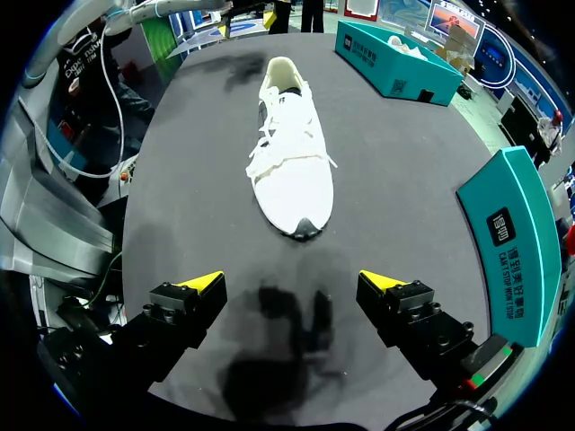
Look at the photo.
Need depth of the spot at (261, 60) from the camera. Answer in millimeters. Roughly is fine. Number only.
495
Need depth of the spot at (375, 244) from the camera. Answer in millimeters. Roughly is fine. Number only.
238
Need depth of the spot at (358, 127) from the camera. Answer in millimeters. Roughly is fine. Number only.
336
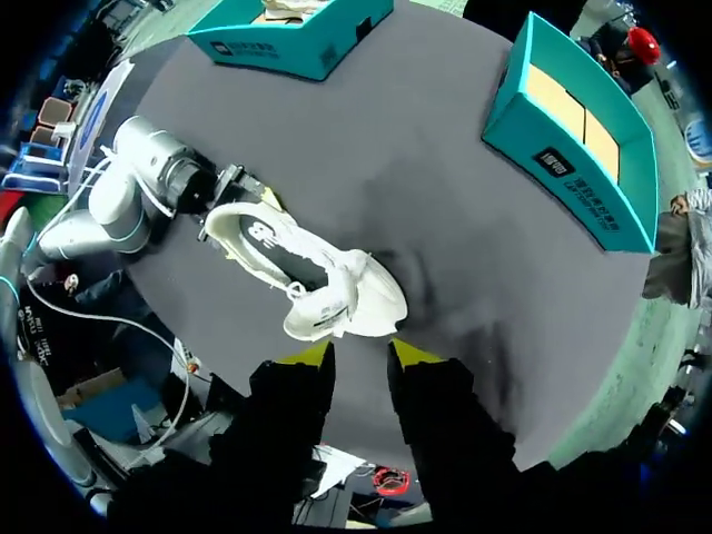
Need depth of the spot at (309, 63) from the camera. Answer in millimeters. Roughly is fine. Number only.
295
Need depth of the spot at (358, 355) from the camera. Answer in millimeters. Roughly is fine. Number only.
349
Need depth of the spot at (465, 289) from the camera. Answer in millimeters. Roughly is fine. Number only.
329
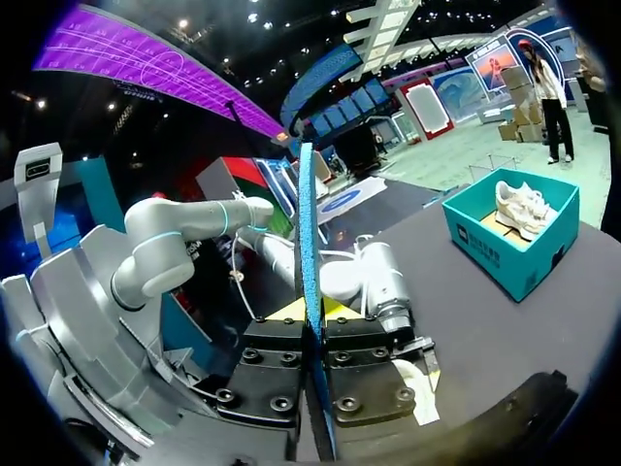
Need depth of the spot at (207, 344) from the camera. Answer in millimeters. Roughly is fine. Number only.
2158
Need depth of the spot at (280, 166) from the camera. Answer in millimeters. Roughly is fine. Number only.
7439
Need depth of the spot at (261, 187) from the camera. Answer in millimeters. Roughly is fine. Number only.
6147
